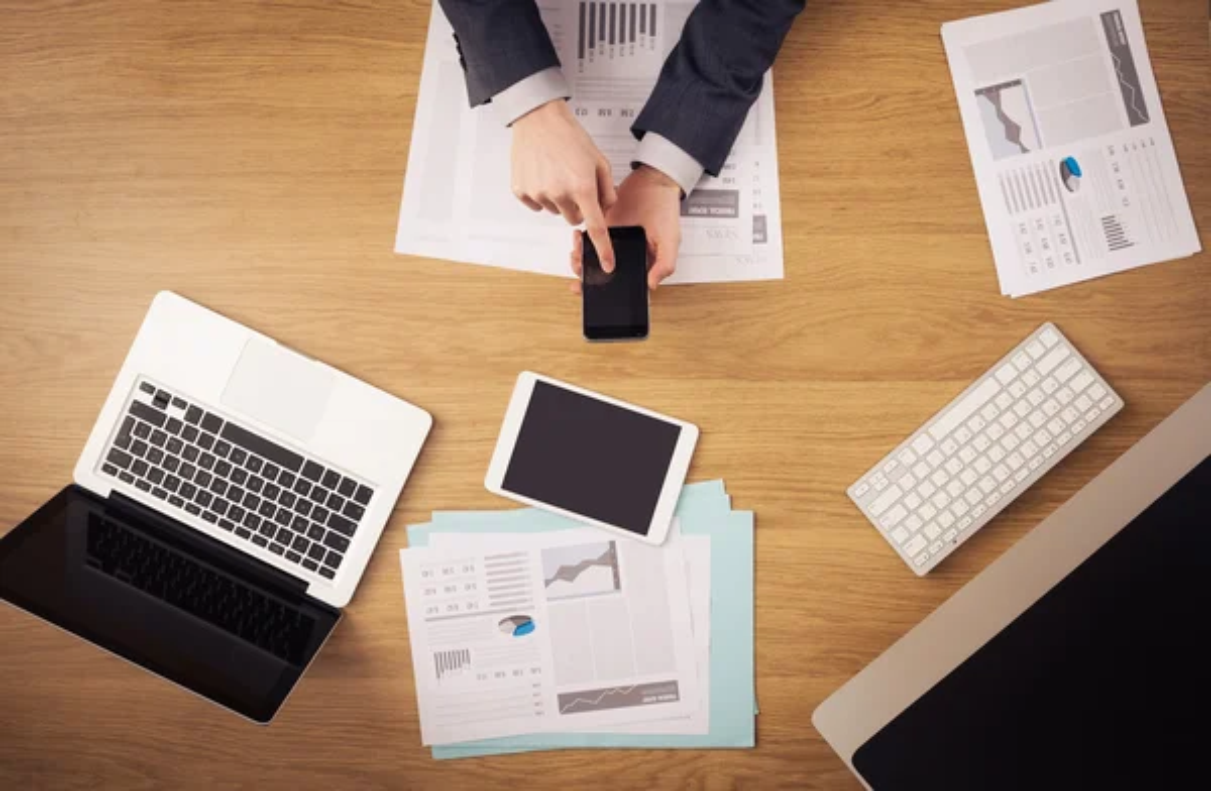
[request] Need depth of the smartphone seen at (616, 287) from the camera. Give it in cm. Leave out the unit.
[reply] 138.2
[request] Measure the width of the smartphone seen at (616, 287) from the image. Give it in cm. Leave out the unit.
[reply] 6.4
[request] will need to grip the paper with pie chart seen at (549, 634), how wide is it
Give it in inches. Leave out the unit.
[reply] 8.0
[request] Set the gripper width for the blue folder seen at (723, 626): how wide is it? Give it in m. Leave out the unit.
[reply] 0.275
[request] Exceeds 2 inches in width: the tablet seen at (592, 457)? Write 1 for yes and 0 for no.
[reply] 1
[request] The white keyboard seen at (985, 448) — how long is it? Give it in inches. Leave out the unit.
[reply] 10.7
